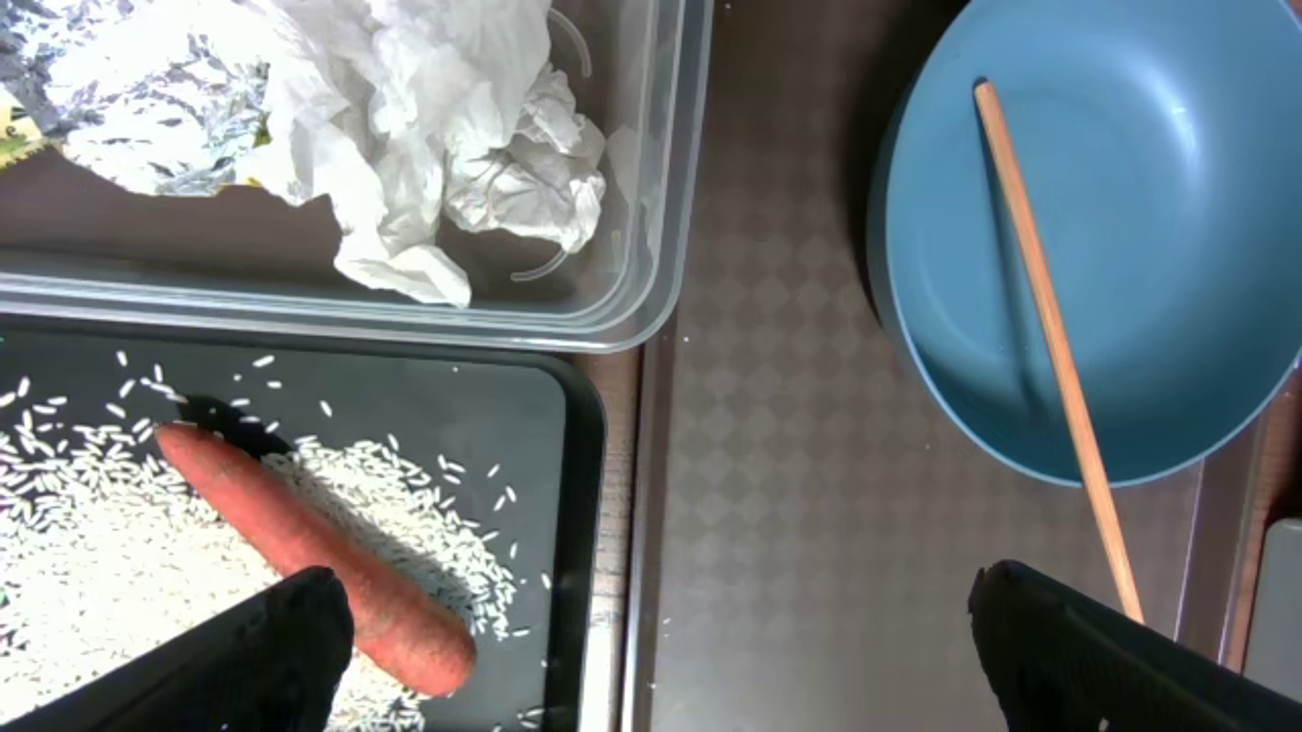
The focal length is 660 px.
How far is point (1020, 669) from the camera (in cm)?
8.2
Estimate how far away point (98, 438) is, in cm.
22.1
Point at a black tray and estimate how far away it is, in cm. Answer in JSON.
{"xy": [491, 407], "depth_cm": 24.8}
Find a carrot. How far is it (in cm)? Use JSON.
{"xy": [409, 631], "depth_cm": 22.5}
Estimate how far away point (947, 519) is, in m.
0.295
